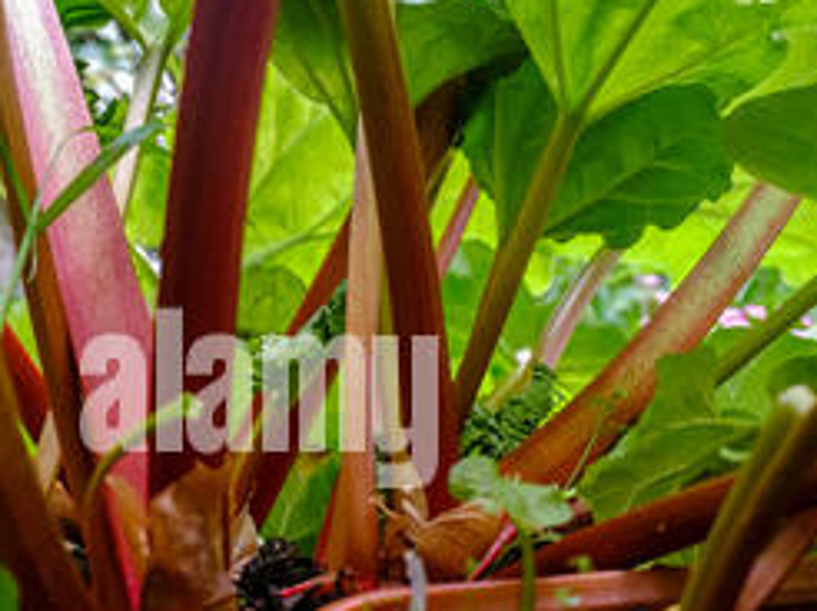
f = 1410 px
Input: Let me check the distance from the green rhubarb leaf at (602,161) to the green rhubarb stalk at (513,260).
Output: 65 mm
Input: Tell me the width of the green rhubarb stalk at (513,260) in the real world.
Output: 13 mm
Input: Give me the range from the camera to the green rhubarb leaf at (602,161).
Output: 592 mm
